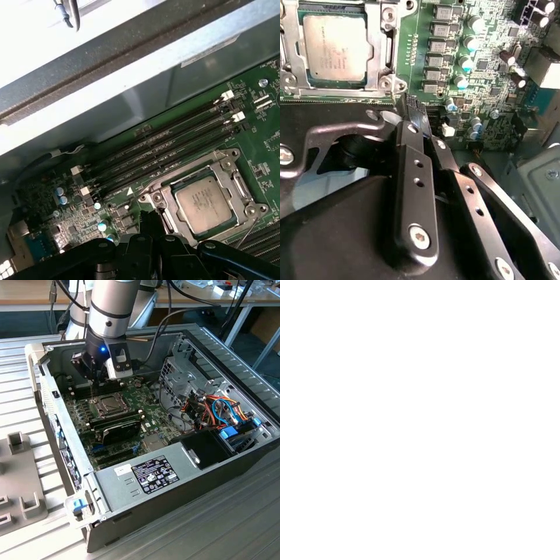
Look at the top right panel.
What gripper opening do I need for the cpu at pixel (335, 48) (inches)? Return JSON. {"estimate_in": 1.7}
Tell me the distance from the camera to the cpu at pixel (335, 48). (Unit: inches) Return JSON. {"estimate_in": 6.9}
